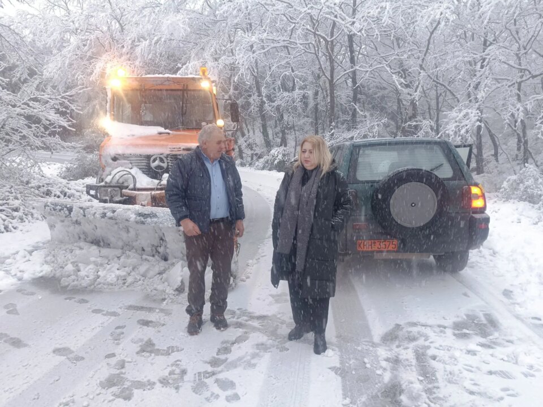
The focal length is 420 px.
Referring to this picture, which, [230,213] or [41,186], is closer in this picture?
[230,213]

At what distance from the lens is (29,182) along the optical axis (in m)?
9.52

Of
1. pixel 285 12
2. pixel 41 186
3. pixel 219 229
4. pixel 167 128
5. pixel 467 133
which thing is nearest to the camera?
pixel 219 229

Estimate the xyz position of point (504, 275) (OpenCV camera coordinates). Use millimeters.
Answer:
(2685, 830, 4852)

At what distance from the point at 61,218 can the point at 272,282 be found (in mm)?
3426

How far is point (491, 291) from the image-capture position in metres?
4.41

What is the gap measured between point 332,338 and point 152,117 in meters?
5.13

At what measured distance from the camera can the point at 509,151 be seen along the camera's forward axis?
18266 millimetres

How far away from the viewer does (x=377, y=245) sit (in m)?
4.30

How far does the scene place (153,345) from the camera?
3422 millimetres

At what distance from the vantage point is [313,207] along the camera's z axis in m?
3.14

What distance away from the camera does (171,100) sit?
721 cm

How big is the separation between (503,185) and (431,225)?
7.10 metres

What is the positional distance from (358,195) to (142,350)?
2.50 meters

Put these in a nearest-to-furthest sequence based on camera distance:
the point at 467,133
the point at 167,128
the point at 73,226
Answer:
the point at 73,226, the point at 167,128, the point at 467,133

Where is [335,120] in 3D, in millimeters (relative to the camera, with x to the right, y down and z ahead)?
(3058, -3983, 20266)

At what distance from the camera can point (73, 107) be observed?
320 inches

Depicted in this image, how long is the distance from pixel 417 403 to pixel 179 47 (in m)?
21.9

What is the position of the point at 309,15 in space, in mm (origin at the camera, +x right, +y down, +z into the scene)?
(1512, -7561, 16953)

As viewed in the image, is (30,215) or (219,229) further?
(30,215)

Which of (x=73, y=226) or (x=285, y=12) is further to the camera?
(x=285, y=12)

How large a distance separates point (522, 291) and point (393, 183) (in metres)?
1.82

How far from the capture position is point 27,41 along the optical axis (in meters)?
9.30
